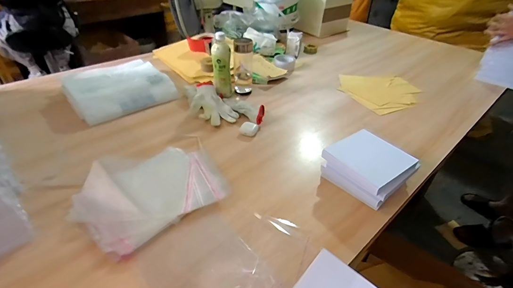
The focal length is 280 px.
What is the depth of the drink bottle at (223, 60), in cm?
93.7
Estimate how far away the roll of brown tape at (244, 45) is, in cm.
94.7
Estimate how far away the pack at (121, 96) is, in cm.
96.0
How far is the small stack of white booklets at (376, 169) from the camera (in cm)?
64.5
